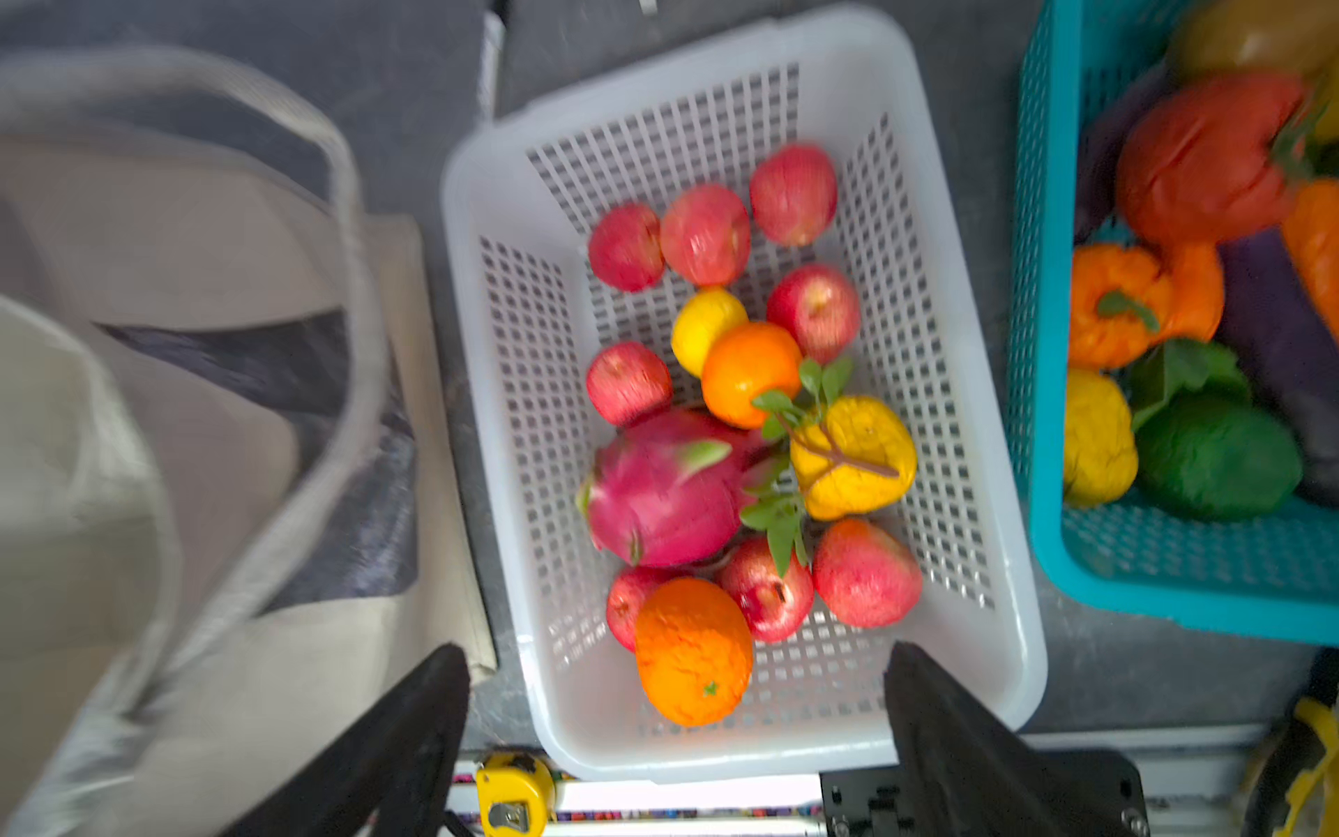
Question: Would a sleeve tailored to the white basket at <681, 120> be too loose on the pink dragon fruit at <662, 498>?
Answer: Yes

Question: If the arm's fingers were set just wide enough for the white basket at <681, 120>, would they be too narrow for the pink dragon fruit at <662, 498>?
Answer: No

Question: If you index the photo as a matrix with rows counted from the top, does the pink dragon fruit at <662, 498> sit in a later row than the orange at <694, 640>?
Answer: No

